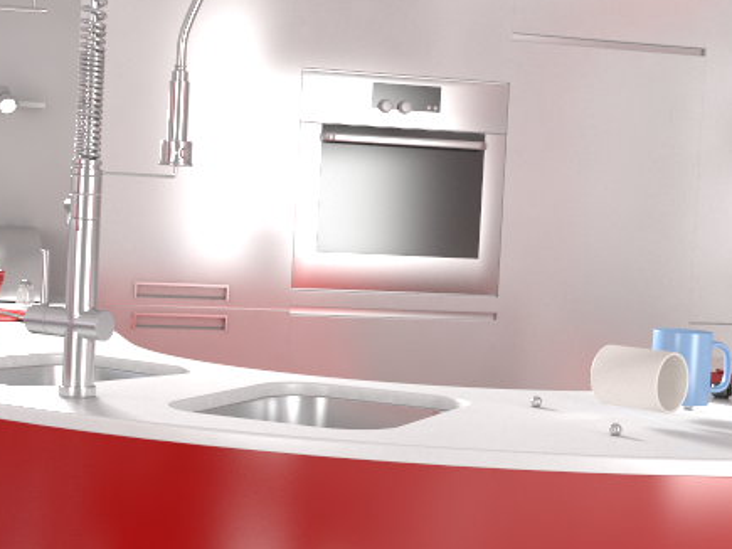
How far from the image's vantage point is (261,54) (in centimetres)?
398

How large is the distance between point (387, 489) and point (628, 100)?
9.17 ft

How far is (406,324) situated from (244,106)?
748 millimetres

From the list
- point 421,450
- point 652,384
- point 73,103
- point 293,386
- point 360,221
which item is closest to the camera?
point 421,450

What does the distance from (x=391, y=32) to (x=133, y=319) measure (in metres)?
1.05

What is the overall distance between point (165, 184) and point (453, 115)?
83cm

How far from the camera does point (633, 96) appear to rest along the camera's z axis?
4302mm

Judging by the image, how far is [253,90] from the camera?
398 cm

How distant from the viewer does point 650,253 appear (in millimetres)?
4345

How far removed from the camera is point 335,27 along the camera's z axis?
404 centimetres

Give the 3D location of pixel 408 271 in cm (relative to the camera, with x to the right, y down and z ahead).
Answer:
(12, -1, 414)

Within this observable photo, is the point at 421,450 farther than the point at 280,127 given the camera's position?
No

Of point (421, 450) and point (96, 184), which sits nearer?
point (421, 450)

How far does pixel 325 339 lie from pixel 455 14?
0.96m

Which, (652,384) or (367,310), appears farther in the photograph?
(367,310)

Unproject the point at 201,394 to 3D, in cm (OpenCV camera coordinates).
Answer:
(-23, 16, 204)

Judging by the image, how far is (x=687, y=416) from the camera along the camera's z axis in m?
2.09

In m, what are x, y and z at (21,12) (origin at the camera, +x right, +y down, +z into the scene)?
(-0.89, -0.67, 3.79)

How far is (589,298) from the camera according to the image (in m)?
4.30

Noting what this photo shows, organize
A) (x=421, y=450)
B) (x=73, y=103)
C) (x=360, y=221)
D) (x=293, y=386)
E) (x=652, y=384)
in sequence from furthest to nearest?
(x=360, y=221)
(x=73, y=103)
(x=293, y=386)
(x=652, y=384)
(x=421, y=450)

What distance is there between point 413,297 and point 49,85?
3.75 feet

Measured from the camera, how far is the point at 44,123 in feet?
12.6

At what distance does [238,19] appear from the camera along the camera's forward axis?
396 centimetres
